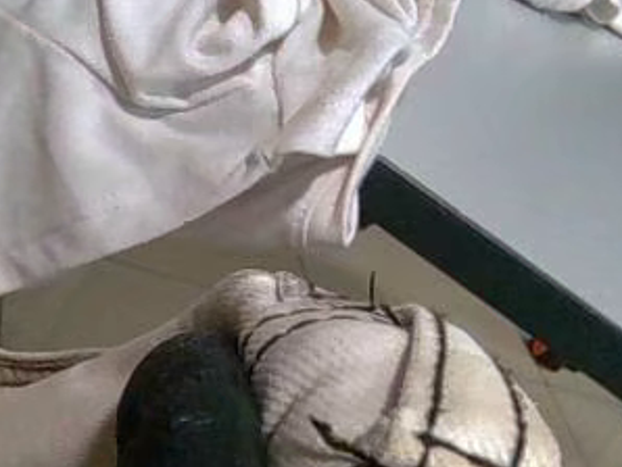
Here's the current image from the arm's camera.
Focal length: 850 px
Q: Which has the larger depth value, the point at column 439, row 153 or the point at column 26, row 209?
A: The point at column 439, row 153
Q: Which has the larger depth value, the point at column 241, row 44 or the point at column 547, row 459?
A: The point at column 241, row 44
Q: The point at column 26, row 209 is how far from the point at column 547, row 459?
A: About 179 mm
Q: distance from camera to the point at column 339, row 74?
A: About 229 mm
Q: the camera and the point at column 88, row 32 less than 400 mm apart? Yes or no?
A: Yes
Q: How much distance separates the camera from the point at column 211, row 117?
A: About 219 mm
